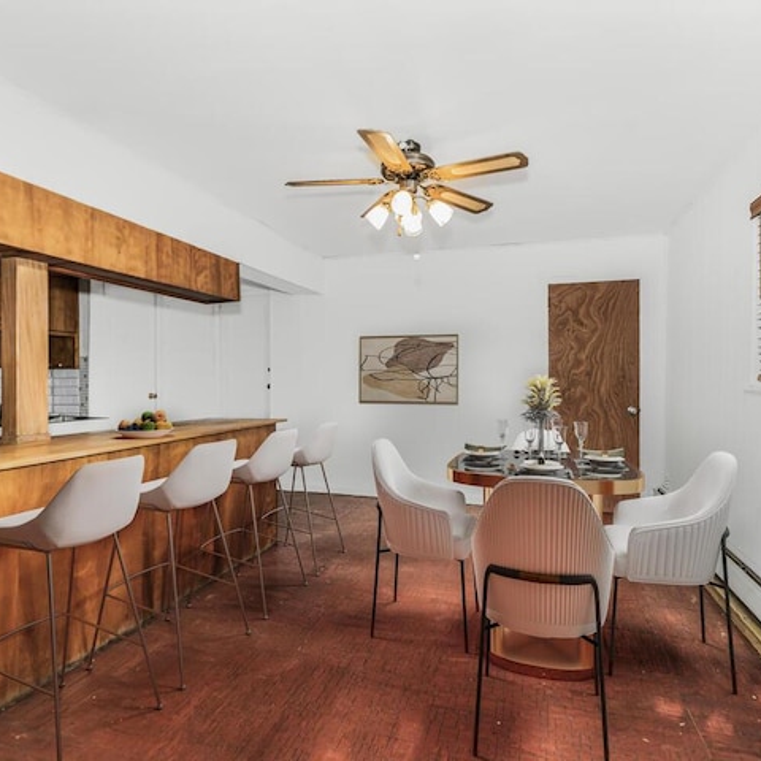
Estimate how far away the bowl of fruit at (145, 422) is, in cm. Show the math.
Edge pixels: (118, 428), (172, 423)
Actual size ≈ 30.6 cm
Size in pixels = sqrt((172 - 118)^2 + (428 - 423)^2) = 54 px
Focal length ≈ 540 px
Distance = focal length * actual size / size in pixels = 540 * 30.6 / 54 = 306.0 cm
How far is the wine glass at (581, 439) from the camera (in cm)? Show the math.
Edge pixels: (581, 420), (581, 458)
Actual size ≈ 20.6 cm
Size in pixels = 458 - 420 = 38 px
Distance = focal length * actual size / size in pixels = 540 * 20.6 / 38 = 292.7 cm
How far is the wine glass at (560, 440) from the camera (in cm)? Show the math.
Edge pixels: (556, 420), (564, 457)
Actual size ≈ 21.5 cm
Size in pixels = sqrt((564 - 556)^2 + (457 - 420)^2) = 38 px
Distance = focal length * actual size / size in pixels = 540 * 21.5 / 38 = 305.5 cm
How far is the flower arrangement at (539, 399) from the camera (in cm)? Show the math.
Edge pixels: (541, 375), (541, 424)
Actual size ≈ 25.8 cm
Size in pixels = 424 - 375 = 49 px
Distance = focal length * actual size / size in pixels = 540 * 25.8 / 49 = 284.3 cm
